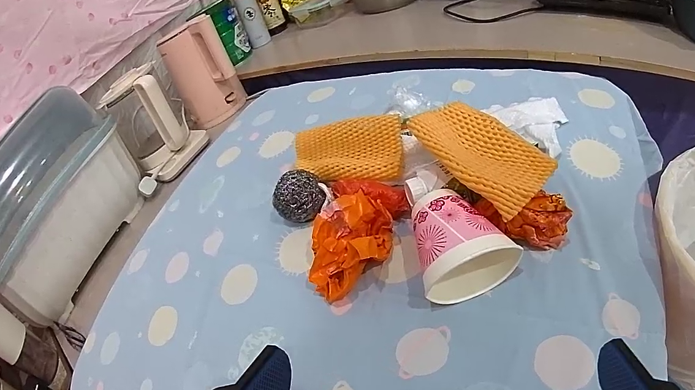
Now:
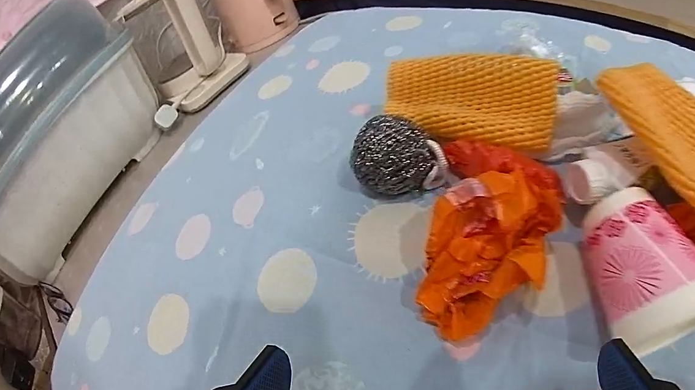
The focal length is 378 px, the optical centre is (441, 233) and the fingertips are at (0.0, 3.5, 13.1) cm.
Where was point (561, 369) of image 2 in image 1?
[403, 314]
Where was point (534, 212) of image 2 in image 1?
[373, 216]
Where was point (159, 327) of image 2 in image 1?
[156, 329]
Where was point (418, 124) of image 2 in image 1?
[314, 173]
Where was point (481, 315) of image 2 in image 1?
[346, 283]
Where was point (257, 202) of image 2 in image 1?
[219, 239]
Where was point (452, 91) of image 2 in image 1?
[336, 147]
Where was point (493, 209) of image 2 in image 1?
[345, 217]
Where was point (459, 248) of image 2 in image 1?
[330, 244]
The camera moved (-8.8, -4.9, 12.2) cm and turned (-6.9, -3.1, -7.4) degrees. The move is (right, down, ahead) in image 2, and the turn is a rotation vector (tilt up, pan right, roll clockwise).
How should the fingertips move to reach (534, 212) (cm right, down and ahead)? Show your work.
Match in image 1: (373, 216)
Lens distortion: small
With the camera's turn undone = (373, 216) rotated by (6.9, 3.1, 7.4) degrees = (399, 163)
Shift in x = 399 − 534 = -135 px
Pixels from centre = 399 − 441 = -42 px
Depth = (focal length × move right − pixels from centre × move ahead) / shift = (378 × (-8.8) − (-42) × 12.2) / (-135) = (-3326.4 − (-512.4)) / (-135) = -2814 / (-135) = 20.8 cm
Right of the camera ≈ 5.3 cm
Down from the camera ≈ -1.2 cm
From the fingertips = (right, down, depth) − fingertips = (5.3, -1.2, 20.8) − (0.0, 3.5, 13.1) = (5.3, -4.7, 7.7) cm
Is that point where the fingertips would close? no
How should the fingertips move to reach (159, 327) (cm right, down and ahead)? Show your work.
Match in image 1: (156, 329)
Lens distortion: significant, but it mostly cancels in the depth
With the camera's turn undone = (156, 329) rotated by (6.9, 3.1, 7.4) degrees = (185, 245)
Shift in y = 245 − 327 = -82 px
Pixels from centre = 245 − 233 = 12 px
Depth = (focal length × move down − pixels from centre × move ahead) / shift = (378 × (-4.9) − 12 × 12.2) / (-82) = (-1852.2 − 146.4) / (-82) = -1998.6 / (-82) = 24.4 cm
Right of the camera ≈ -23.7 cm
Down from the camera ≈ 7.8 cm
From the fingertips = (right, down, depth) − fingertips = (-23.7, 7.8, 24.4) − (0.0, 3.5, 13.1) = (-23.7, 4.3, 11.3) cm
Is that point where the fingertips would close? no
